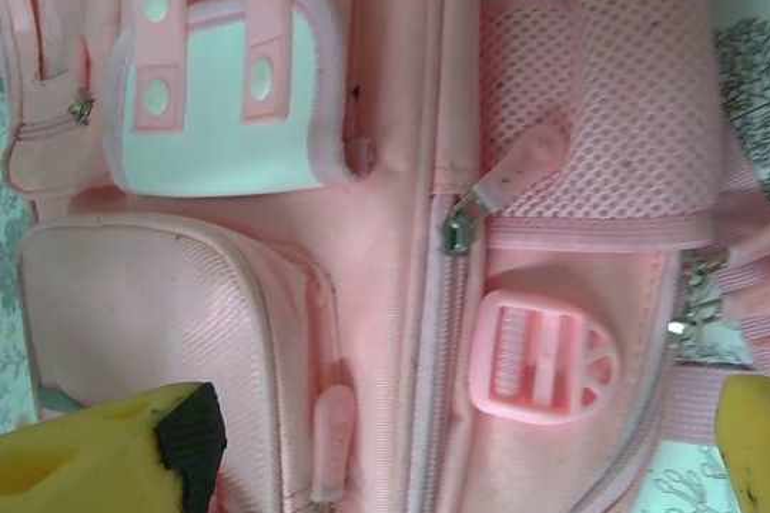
[request] To crop this photo so the pale flap pocket stays in but the pink buckle is cut off, which side should I trim from, right or left?
[reply] right
[request] If the image were rotated by 180 degrees, would the pink buckle lie to the right or left of the pale flap pocket?
[reply] left
[request] If each object's y is its pixel distance from the top edge of the image, which is farther from zero, the pale flap pocket or the pink buckle?
[reply] the pink buckle
[request] Reading the image from its top edge downward, does the pale flap pocket come before the pink buckle?
[reply] yes
